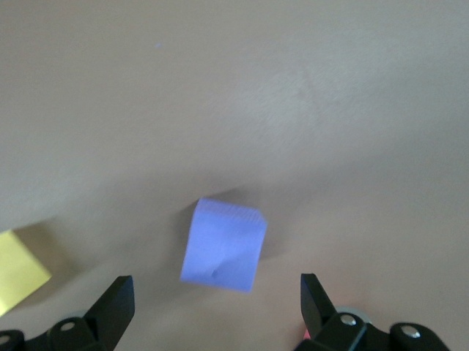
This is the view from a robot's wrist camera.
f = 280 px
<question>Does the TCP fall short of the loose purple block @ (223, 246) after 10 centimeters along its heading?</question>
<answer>No</answer>
